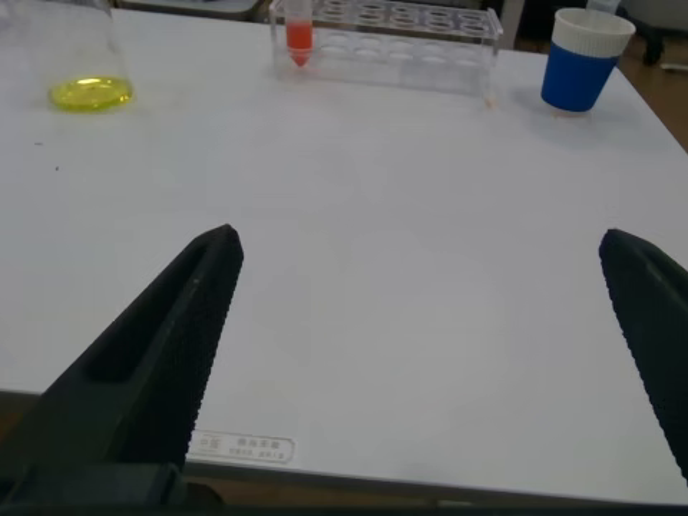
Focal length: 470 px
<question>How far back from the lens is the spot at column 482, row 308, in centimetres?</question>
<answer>The camera is 29.0 cm from the spot at column 482, row 308.</answer>
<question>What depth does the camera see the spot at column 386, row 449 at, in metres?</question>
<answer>Estimated at 0.225 m.</answer>
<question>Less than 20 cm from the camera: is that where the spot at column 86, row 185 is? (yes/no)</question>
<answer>no</answer>
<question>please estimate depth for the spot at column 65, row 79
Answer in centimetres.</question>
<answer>About 43.3 cm from the camera.</answer>
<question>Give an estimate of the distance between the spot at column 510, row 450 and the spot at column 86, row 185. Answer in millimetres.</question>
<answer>350 mm or so.</answer>
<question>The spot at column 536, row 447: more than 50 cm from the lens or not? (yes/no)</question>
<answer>no</answer>
